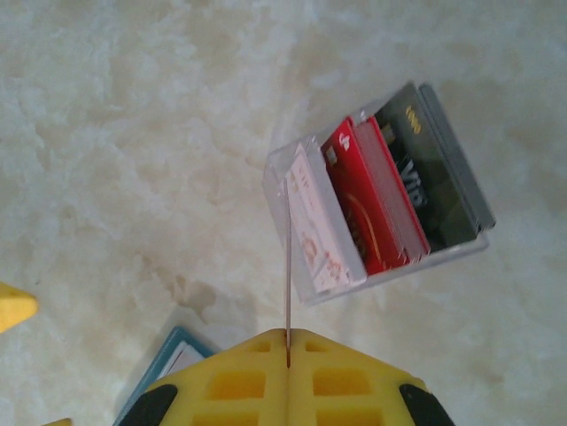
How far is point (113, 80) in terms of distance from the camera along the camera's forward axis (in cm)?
33.0

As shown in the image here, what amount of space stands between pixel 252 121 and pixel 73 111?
0.610 ft

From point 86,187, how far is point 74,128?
63 mm

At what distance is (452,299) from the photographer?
0.238 meters

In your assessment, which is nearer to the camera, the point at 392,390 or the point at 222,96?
the point at 392,390

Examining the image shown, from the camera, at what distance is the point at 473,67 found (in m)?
0.258

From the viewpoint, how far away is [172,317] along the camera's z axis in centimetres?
28.1

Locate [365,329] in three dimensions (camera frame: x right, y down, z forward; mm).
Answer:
(58, 80, 248)

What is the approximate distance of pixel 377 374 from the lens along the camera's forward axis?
0.219ft

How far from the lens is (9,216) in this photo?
0.334 metres

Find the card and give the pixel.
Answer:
(288,267)

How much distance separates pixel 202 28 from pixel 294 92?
0.113 meters

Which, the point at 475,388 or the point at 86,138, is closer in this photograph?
the point at 475,388

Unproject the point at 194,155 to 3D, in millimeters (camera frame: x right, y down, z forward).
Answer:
(-76, -52, 299)

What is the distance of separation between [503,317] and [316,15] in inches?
10.72

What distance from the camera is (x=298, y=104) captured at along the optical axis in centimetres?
28.4

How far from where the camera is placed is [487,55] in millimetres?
257

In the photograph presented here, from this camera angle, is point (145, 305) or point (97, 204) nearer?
point (145, 305)
